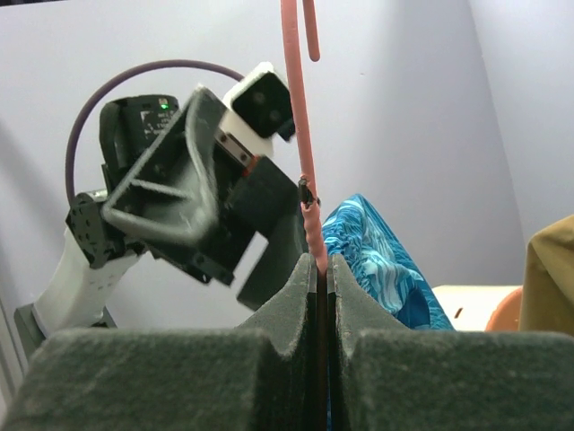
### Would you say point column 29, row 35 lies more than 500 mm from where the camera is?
yes

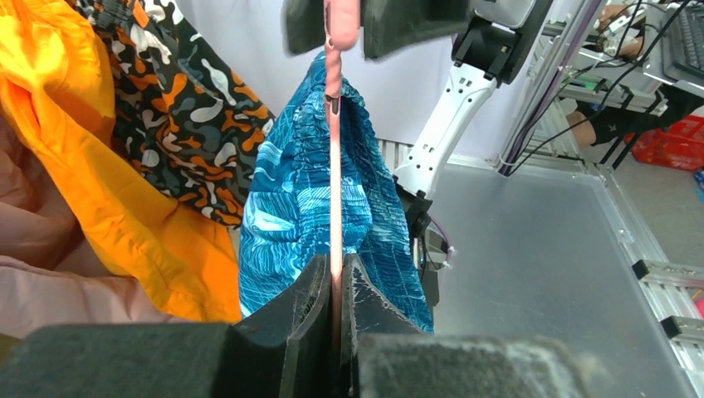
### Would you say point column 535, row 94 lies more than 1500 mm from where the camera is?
no

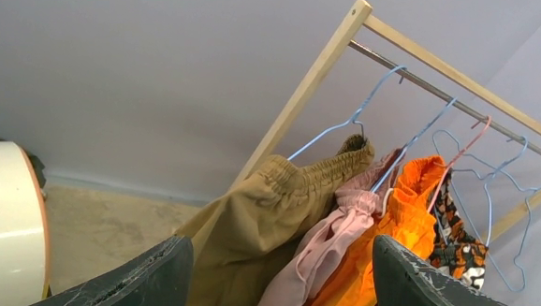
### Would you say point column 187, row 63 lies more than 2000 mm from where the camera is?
no

